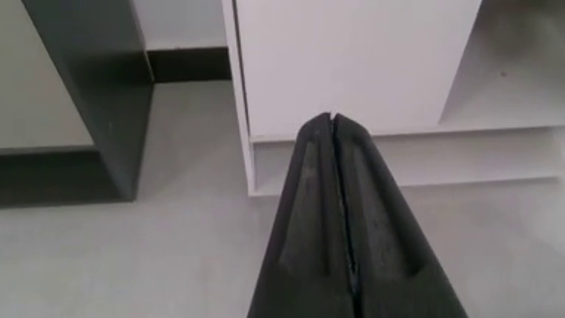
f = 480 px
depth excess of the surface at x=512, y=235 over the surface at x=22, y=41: 24.2 cm.
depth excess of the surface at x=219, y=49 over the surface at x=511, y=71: 16.2 cm.
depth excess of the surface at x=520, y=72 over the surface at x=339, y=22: 21.2 cm.
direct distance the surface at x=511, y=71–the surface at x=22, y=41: 67.9 cm.
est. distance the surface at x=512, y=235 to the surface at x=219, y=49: 60.7 cm.
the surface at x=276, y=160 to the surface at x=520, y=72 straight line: 41.1 cm.
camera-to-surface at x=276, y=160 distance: 79.8 cm.
